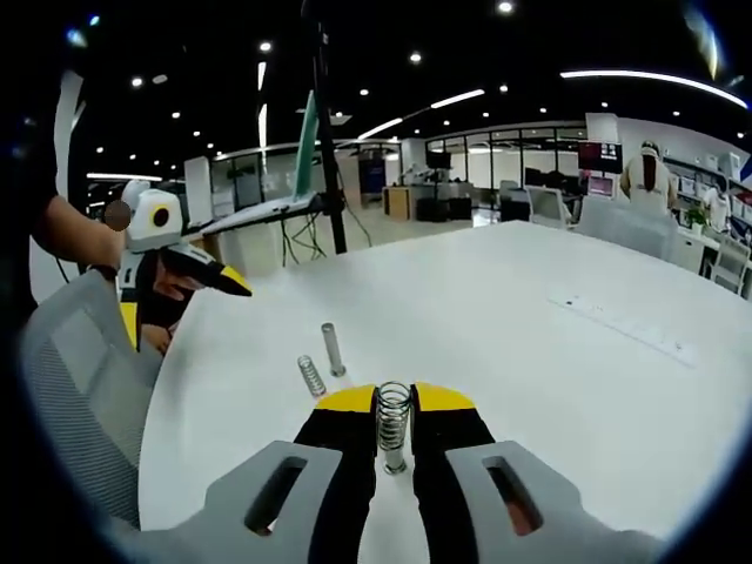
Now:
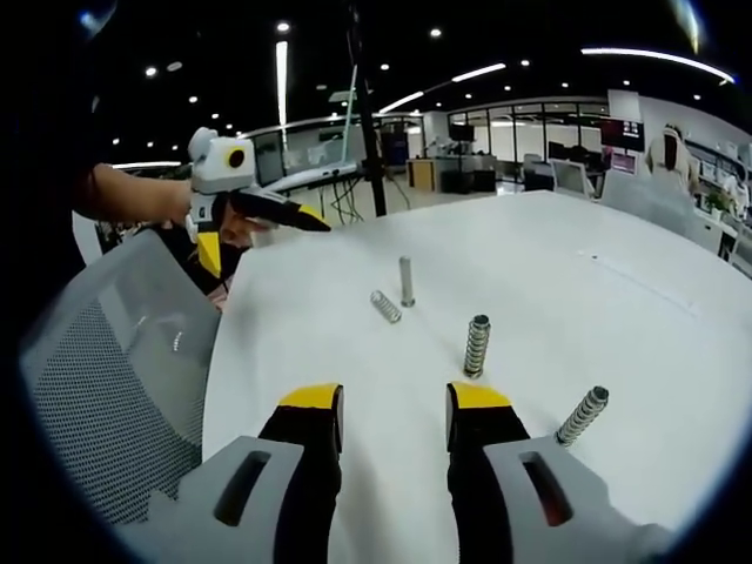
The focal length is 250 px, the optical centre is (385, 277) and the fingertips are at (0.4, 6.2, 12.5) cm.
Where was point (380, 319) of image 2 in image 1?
[306, 389]
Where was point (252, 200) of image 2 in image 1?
[179, 258]
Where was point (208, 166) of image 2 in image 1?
[135, 223]
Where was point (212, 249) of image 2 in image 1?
[129, 321]
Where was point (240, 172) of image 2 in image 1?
[165, 230]
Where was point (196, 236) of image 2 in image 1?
[119, 304]
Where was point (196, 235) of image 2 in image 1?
[120, 302]
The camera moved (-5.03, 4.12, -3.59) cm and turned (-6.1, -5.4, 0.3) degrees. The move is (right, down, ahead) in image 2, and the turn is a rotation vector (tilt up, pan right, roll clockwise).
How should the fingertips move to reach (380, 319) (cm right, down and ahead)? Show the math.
Same point in image 1: (306, 389)
Lens distortion: too large to triangulate
Depth ≈ 27.2 cm
Right of the camera = (x − centre x) × depth ÷ focal length = (380 − 385) × 27.2 ÷ 250 = -0.5 cm
Down from the camera = (y − centre y) × depth ÷ focal length = (319 − 277) × 27.2 ÷ 250 = 4.6 cm
Offset = (right, down, depth) − fingertips = (-0.5, 4.6, 27.2) − (0.4, 6.2, 12.5) = (-0.9, -1.6, 14.7) cm
If I closed now, would that point be between the fingertips? no
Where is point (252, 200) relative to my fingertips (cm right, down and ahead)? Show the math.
Same point in image 1: (179, 258)
Lens distortion: too large to triangulate
Depth ≈ 24.3 cm
Right of the camera ≈ -15.0 cm
Down from the camera ≈ -8.7 cm
Offset = (right, down, depth) − fingertips = (-15.0, -8.7, 24.3) − (0.4, 6.2, 12.5) = (-15.4, -14.9, 11.8) cm
If I closed now, would that point be between the fingertips? no
